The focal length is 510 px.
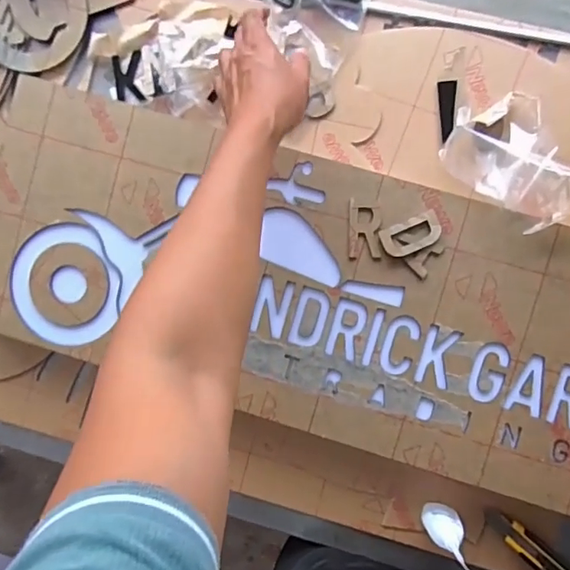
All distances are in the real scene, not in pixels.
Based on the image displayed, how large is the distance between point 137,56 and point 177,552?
0.611 m

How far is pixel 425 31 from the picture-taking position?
61.9cm

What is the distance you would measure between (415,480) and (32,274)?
20.71 inches

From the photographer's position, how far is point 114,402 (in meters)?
0.278

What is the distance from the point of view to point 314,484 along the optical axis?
24.83 inches

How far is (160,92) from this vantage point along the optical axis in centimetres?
64.2

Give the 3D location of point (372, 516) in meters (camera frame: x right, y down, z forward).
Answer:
(0.107, 0.284, 0.613)

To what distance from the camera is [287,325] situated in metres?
0.587

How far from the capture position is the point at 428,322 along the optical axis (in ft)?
1.875

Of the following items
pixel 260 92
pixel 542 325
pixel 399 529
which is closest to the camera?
pixel 260 92

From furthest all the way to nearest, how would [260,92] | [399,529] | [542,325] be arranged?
[399,529], [542,325], [260,92]

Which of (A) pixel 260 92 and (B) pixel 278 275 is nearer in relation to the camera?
(A) pixel 260 92

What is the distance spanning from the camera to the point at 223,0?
0.636m

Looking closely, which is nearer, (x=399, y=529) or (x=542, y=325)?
(x=542, y=325)

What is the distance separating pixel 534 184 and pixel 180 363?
0.439 metres

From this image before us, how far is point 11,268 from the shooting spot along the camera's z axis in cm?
62.4

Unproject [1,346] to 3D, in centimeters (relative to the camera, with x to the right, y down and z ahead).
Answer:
(-35.5, 7.9, 64.7)

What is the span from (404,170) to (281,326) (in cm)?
23.7

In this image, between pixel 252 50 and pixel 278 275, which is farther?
pixel 278 275

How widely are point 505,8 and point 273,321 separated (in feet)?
1.500

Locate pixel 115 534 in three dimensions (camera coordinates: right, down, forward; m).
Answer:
(-0.067, 0.099, 0.200)

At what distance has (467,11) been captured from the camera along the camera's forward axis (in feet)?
2.037

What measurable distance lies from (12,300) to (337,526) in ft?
1.595
